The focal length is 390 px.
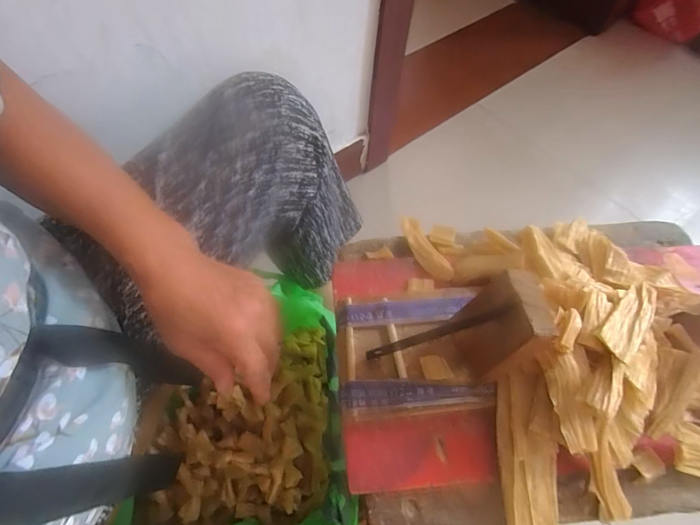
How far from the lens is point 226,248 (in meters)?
0.40

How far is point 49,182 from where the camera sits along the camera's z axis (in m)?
0.28

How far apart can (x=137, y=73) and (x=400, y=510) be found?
20.59 inches

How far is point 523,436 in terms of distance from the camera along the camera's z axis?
245mm

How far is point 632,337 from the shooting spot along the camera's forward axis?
0.766 ft

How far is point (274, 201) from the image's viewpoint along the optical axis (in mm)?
416

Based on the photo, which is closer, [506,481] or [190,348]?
[506,481]

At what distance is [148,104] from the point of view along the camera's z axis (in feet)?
1.61

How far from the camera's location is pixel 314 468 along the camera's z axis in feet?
1.66

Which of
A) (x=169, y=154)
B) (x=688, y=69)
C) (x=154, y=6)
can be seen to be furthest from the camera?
(x=688, y=69)

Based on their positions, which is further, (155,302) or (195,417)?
(195,417)

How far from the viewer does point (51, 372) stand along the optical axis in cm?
26.8

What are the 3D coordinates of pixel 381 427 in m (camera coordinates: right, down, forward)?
(0.021, 0.111, 0.262)

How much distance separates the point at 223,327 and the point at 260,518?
1.121 feet

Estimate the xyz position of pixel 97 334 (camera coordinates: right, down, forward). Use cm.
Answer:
(-18.9, 5.4, 29.2)

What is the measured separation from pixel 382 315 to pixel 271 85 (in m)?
0.25

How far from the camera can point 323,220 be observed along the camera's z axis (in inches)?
19.60

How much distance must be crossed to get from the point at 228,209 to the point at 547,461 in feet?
1.09

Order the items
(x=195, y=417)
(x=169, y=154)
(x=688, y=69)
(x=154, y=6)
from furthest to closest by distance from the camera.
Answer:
(x=688, y=69), (x=195, y=417), (x=154, y=6), (x=169, y=154)

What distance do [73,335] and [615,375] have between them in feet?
1.16

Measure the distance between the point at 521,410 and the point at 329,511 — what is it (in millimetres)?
304

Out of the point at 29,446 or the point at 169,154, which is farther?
the point at 169,154

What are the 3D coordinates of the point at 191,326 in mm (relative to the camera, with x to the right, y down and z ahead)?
(-114, 46, 280)
